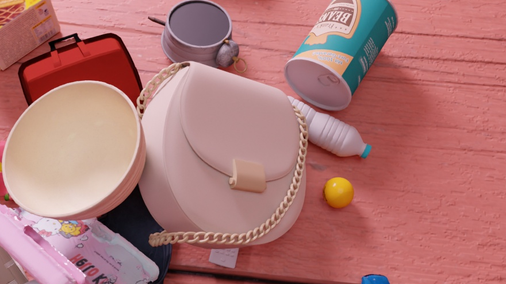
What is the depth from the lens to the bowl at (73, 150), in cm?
55.4
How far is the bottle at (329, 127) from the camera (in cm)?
71.3
